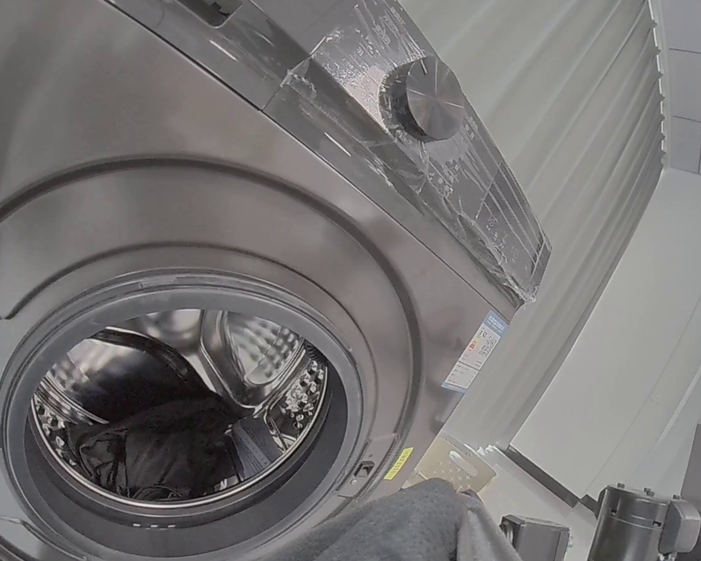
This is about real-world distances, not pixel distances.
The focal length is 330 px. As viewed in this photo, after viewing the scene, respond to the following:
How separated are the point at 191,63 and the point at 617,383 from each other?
8.562 feet

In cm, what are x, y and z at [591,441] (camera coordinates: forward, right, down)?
(170.6, 163.7, 111.5)

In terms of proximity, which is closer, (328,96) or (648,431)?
(328,96)

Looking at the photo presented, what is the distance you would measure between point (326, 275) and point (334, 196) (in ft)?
0.204

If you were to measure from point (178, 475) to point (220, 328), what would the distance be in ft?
0.752

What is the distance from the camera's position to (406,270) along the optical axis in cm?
27.7

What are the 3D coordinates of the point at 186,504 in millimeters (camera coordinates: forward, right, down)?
(340, -215, 258)

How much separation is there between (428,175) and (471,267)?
0.117 metres

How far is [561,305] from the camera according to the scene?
168.3cm

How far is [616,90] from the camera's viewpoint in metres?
1.180

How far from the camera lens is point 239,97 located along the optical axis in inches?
6.88

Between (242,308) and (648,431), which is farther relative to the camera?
(648,431)

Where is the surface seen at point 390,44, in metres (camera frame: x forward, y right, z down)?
(0.199, 0.018, -0.158)

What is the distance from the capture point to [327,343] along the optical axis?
269 millimetres

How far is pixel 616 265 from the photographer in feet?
6.541

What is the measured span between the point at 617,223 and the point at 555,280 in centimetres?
82.3

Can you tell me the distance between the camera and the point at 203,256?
209mm

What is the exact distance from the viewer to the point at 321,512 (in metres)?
0.351

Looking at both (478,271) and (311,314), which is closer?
(311,314)

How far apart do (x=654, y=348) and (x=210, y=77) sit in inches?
104.72

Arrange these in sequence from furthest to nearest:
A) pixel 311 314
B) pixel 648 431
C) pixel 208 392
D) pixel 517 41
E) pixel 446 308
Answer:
pixel 648 431 > pixel 517 41 > pixel 208 392 > pixel 446 308 > pixel 311 314

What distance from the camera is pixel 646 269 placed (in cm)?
182.6

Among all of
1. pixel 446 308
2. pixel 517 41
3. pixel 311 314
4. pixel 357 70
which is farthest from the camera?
pixel 517 41
